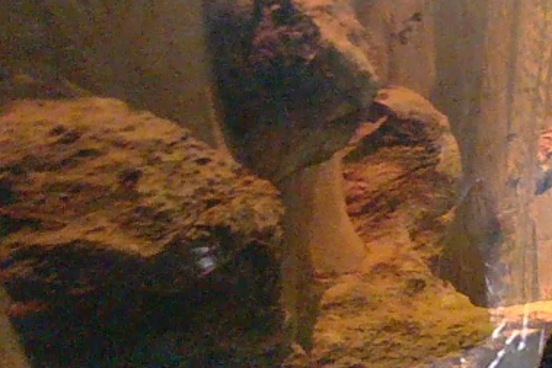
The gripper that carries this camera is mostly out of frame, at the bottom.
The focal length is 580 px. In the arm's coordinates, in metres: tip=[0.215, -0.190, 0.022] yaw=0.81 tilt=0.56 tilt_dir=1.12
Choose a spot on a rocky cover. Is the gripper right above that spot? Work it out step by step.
Rocky cover: at (255, 153)
Spot straight below the gripper: (265, 337)
Offset right in the picture: about -0.001 m
Offset up in the picture: about 0.033 m
Picture right, in the arm's axes = (cos(yaw), sin(yaw)) = (cos(0.81), sin(0.81)) = (0.689, 0.724)
Picture up, in the arm's axes = (-sin(yaw), cos(yaw)) = (-0.724, 0.689)
Move = offset right * picture right + offset up * picture up = -0.001 * (0.689, 0.724) + 0.033 * (-0.724, 0.689) = (-0.025, 0.022) m
New position = tip + move = (0.215, -0.190) + (-0.025, 0.022) = (0.190, -0.168) m
Length of the move = sqrt((-0.025)^2 + 0.022^2) = 0.033 m
Lined up (within 0.02 m)? 0.033 >= 0.02, so no
